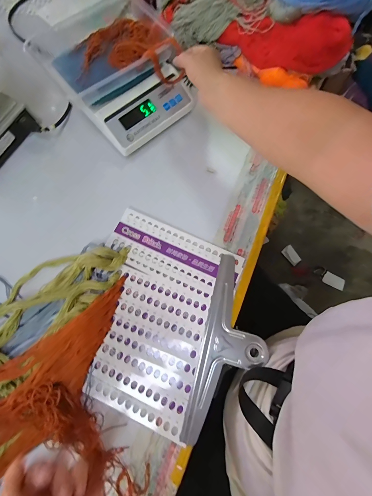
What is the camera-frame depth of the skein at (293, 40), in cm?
48.7
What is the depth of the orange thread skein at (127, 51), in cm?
45.5
